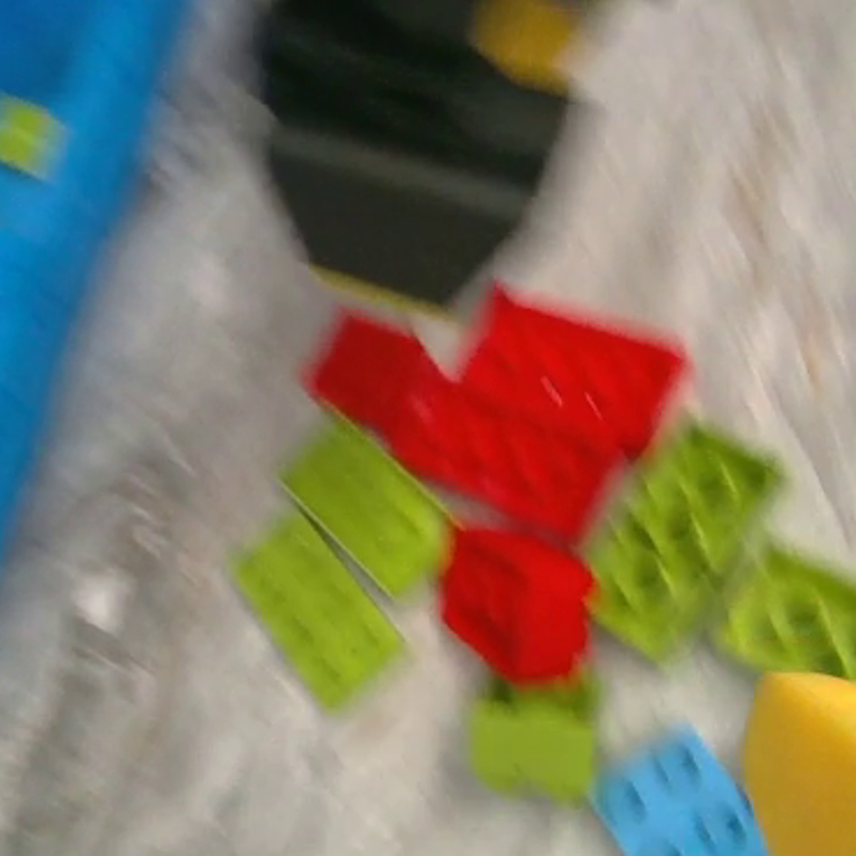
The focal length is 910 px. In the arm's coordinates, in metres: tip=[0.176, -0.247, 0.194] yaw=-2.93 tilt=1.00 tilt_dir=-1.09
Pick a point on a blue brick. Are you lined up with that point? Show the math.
Blue brick: at (676, 813)
Where the gripper would land, going straight down: (591, 814)
Error right in the image: about 0.020 m
Error up in the image: about 0.000 m
Image right, in the arm's axes = (cos(yaw), sin(yaw)) = (cos(-2.93), sin(-2.93)) = (-0.978, -0.210)
Image up, in the arm's axes = (-sin(yaw), cos(yaw)) = (0.210, -0.978)
Move = error right * image right + error up * image up = 0.020 * (-0.978, -0.210) + 0.000 * (0.210, -0.978) = (-0.020, -0.004) m
Target = tip + move = (0.176, -0.247) + (-0.020, -0.004) = (0.156, -0.251) m
Length of the move = sqrt((-0.020)^2 + (-0.004)^2) = 0.02040 m
Lined up (within 0.02 m)? 0.02040 >= 0.02, so no
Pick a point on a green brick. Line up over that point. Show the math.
Green brick: at (332, 632)
Where the gripper would land, going straight down: (591, 814)
Error right in the image: about -0.072 m
Error up in the image: about 0.054 m
Image right, in the arm's axes = (cos(yaw), sin(yaw)) = (cos(-2.93), sin(-2.93)) = (-0.978, -0.210)
Image up, in the arm's axes = (-sin(yaw), cos(yaw)) = (0.210, -0.978)
Move = error right * image right + error up * image up = -0.072 * (-0.978, -0.210) + 0.054 * (0.210, -0.978) = (0.082, -0.038) m
Target = tip + move = (0.176, -0.247) + (0.082, -0.038) = (0.258, -0.285) m
Length of the move = sqrt(0.082^2 + (-0.038)^2) = 0.090 m
Lined up before the move (within 0.02 m)? 0.090 >= 0.02, so no
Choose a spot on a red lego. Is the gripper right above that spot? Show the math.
Red lego: at (574, 372)
Where the gripper would land, going straight down: (591, 814)
Error right in the image: about 0.012 m
Error up in the image: about 0.123 m
Image right, in the arm's axes = (cos(yaw), sin(yaw)) = (cos(-2.93), sin(-2.93)) = (-0.978, -0.210)
Image up, in the arm's axes = (-sin(yaw), cos(yaw)) = (0.210, -0.978)
Move = error right * image right + error up * image up = 0.012 * (-0.978, -0.210) + 0.123 * (0.210, -0.978) = (0.014, -0.123) m
Target = tip + move = (0.176, -0.247) + (0.014, -0.123) = (0.190, -0.370) m
Length of the move = sqrt(0.014^2 + (-0.123)^2) = 0.124 m
Lined up (within 0.02 m)? 0.124 >= 0.02, so no
